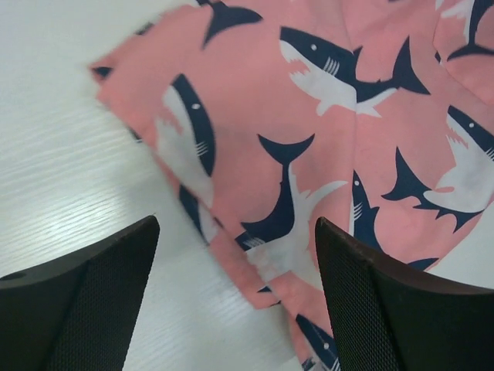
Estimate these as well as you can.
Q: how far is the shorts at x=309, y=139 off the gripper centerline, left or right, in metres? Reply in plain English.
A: The side-to-side move that centers the gripper on the shorts at x=309, y=139 is 0.054 metres to the right.
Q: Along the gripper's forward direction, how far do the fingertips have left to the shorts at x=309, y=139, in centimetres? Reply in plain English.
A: Counting only the direction the gripper points, the shorts at x=309, y=139 is ahead of the jaw tips by 9.9 centimetres.
